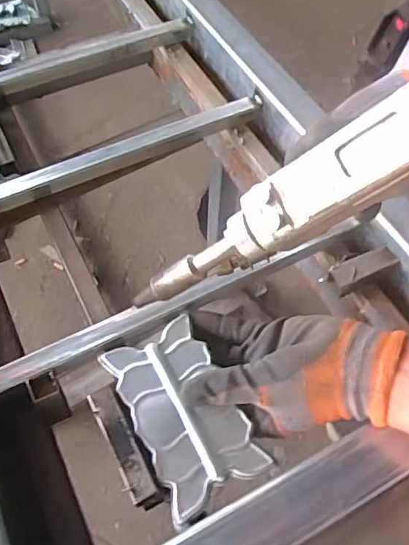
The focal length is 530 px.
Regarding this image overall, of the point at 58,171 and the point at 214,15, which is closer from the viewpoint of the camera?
the point at 58,171

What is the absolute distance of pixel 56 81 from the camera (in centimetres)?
63.1

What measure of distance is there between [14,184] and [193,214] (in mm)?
1030

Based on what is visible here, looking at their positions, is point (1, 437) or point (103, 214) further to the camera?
point (103, 214)

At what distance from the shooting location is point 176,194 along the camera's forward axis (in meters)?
1.51

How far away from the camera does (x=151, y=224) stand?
1.50 m

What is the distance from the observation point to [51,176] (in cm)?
51.7

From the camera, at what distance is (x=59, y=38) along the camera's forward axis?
2016 mm

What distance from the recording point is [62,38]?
2.02 meters

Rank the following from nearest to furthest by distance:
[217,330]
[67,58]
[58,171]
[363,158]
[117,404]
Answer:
[363,158] → [117,404] → [217,330] → [58,171] → [67,58]

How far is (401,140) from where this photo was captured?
22.7cm

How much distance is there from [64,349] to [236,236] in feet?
0.66

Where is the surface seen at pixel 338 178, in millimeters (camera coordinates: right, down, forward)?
(62, -44, 242)

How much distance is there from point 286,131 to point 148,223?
0.98m

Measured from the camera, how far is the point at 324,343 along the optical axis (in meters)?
0.38

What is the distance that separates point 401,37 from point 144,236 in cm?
94.3

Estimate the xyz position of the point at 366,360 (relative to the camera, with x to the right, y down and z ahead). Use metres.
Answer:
(0.109, 0.058, 0.367)

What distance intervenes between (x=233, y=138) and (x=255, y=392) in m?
0.30

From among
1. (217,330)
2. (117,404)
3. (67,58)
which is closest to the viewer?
(117,404)

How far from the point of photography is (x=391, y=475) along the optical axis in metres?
0.37

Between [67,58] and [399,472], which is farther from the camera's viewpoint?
[67,58]

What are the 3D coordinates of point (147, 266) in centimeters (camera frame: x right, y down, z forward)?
(-15.9, -1.8, 145.1)

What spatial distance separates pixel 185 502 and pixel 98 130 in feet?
4.80
